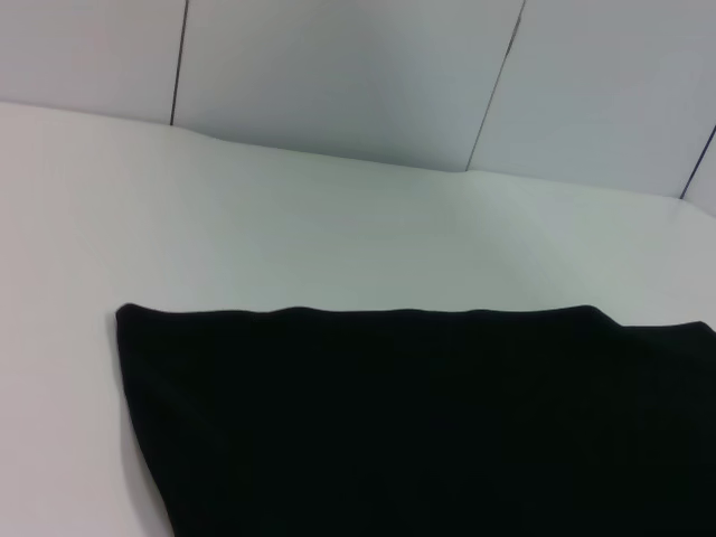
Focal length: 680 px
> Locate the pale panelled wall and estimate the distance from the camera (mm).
(x=336, y=66), 771 mm
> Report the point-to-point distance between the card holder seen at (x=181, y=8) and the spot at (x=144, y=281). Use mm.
Card holder not visible
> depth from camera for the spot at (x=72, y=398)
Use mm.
358 mm
